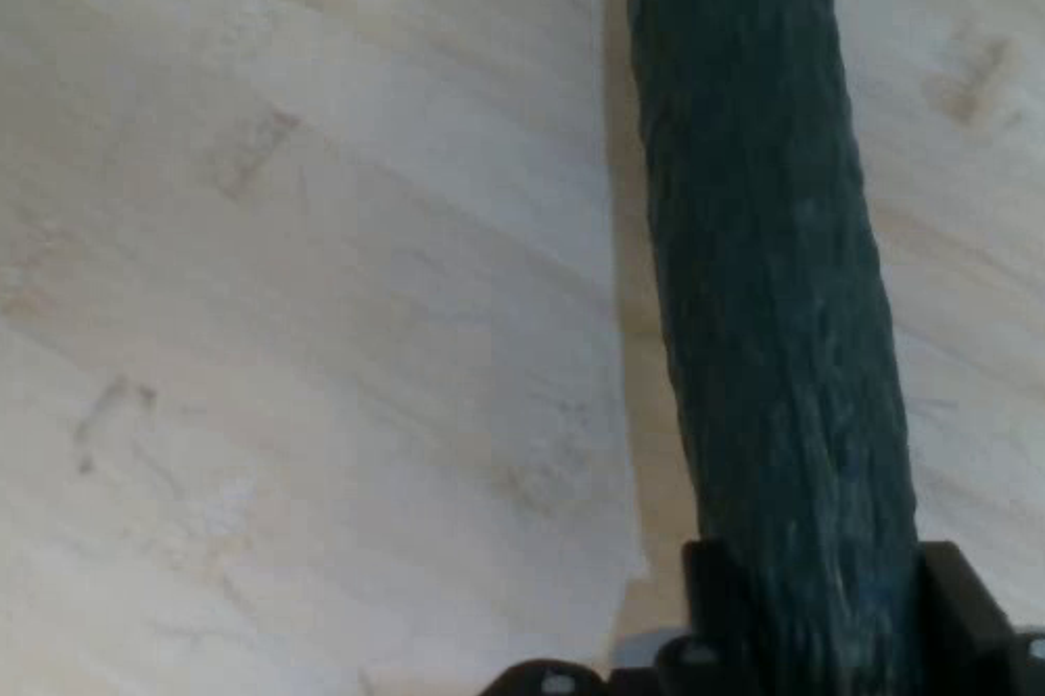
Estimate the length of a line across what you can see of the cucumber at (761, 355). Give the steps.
Physical size ≈ 3.2 cm
Edge pixels: (670, 369), (891, 336)
Apparent size = √((891 − 670)² + (369 − 336)²) = 223 px
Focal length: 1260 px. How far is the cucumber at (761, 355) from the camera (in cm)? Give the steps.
Distance = focal length × physical size / apparent size = 1260 × 3.2 / 223 = 18.1 cm
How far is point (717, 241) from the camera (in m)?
0.181
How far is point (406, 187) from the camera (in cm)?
28.3
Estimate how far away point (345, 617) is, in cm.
25.8
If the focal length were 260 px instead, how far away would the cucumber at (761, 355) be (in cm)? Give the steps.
Distance = focal length × physical size / apparent size = 260 × 3.2 / 223 = 3.7 cm
